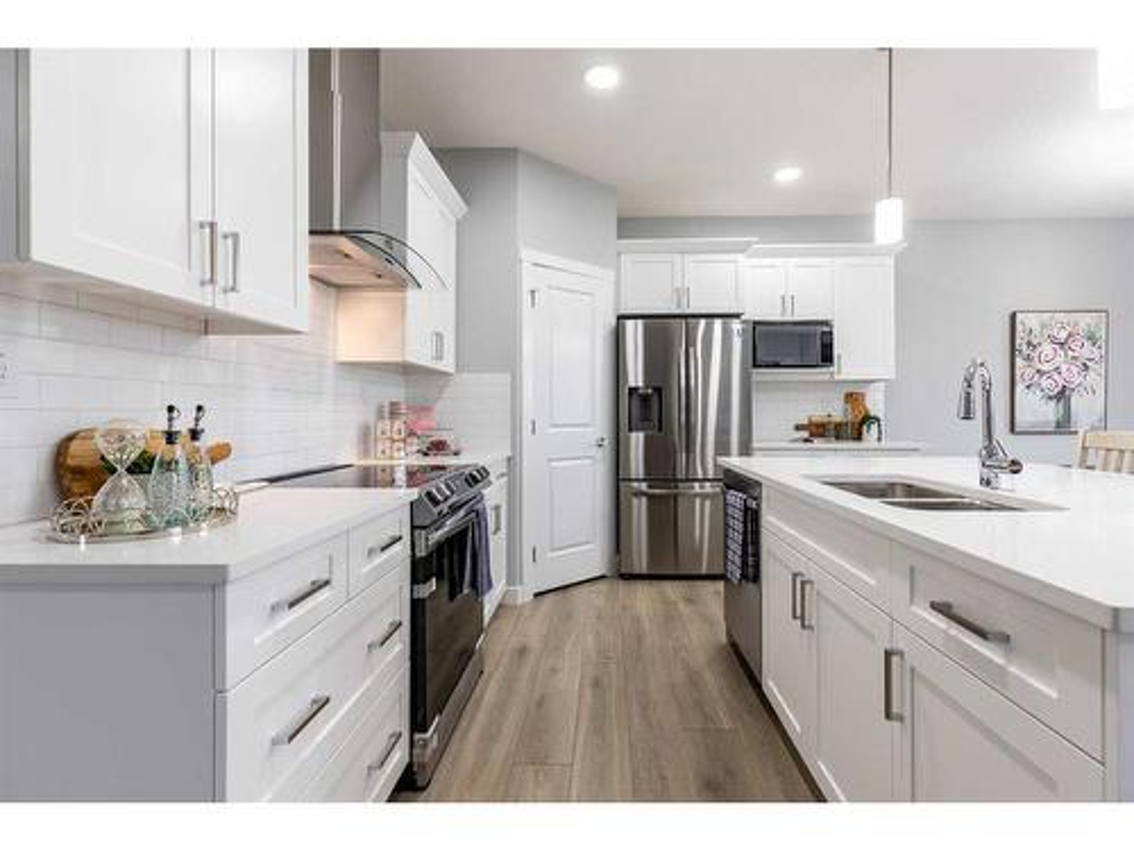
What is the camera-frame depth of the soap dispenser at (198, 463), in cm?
135.1
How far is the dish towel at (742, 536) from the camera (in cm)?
270.1
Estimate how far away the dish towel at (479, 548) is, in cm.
254.1
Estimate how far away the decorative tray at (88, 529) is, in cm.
117.2
